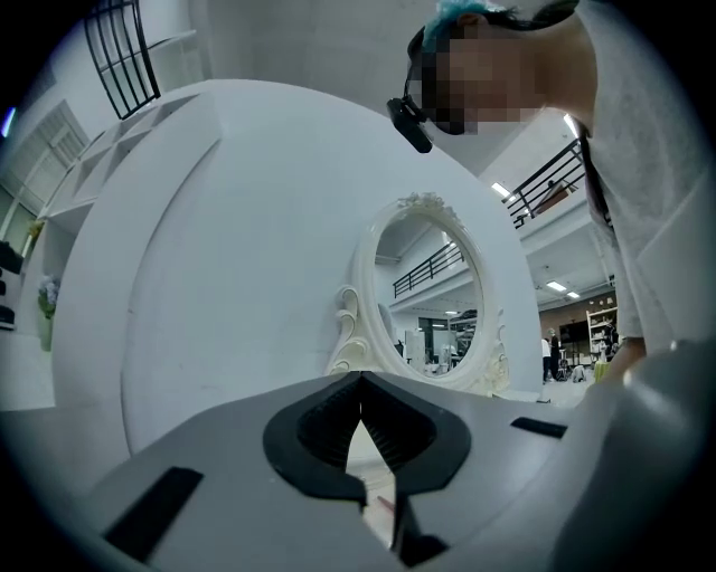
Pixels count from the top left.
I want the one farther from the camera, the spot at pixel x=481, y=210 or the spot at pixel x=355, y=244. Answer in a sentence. Between the spot at pixel x=481, y=210 and the spot at pixel x=355, y=244, the one lying at greater depth is the spot at pixel x=481, y=210.
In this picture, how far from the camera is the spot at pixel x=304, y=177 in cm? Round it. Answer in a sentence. The picture puts the spot at pixel x=304, y=177 at a depth of 55 centimetres.
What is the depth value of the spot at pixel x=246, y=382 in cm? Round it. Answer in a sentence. From where the picture was taken, the spot at pixel x=246, y=382 is about 34 centimetres away.
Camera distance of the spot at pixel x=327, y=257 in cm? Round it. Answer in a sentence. The depth at the spot at pixel x=327, y=257 is 48 centimetres.
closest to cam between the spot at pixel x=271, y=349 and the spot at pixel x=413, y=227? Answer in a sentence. Checking the spot at pixel x=271, y=349 against the spot at pixel x=413, y=227, the one with less depth is the spot at pixel x=271, y=349.
